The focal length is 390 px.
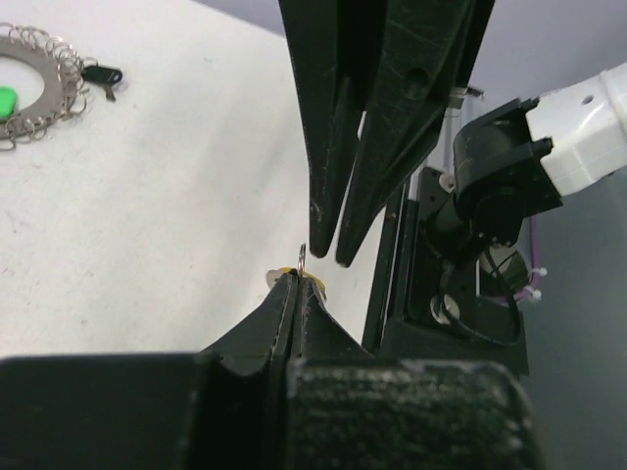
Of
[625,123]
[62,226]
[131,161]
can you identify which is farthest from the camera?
[131,161]

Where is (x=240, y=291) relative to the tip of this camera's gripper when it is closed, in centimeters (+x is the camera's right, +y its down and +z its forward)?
(-5.4, 2.6, 16.9)

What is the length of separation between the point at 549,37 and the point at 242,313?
1.700 ft

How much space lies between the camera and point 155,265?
31.0 cm

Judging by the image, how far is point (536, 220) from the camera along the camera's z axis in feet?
1.528

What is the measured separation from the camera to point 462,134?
31.3cm

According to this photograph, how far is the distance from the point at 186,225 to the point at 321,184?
21.8cm

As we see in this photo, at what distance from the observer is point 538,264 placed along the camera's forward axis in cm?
42.1

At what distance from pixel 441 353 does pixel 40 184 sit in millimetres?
372

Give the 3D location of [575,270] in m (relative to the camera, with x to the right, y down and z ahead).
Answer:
(0.304, 0.036, 0.438)

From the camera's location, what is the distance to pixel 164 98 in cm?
40.7

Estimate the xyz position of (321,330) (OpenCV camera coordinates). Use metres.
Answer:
(0.002, 0.021, 0.091)

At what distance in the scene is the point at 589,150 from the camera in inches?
9.71

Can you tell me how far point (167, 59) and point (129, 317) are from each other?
310mm

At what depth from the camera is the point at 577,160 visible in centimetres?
25.2

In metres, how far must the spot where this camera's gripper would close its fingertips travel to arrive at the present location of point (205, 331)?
0.172

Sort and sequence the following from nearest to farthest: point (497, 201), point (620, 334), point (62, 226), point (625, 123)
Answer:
point (625, 123)
point (497, 201)
point (62, 226)
point (620, 334)

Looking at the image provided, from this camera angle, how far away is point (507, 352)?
353 millimetres

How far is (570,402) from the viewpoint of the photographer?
345 mm

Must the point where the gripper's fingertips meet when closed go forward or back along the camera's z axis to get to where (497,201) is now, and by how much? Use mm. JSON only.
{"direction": "forward", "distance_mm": 132}

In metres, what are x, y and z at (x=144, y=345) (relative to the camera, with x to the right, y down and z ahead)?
(-0.121, 0.077, 0.277)

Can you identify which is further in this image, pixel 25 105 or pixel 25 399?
pixel 25 105

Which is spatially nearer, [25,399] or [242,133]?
[25,399]

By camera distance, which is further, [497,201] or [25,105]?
[25,105]

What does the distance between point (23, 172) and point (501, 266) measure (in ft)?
1.516

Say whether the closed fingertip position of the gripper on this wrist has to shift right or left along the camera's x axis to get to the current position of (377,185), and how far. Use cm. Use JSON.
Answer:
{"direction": "right", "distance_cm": 2.9}

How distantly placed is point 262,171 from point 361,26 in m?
0.271
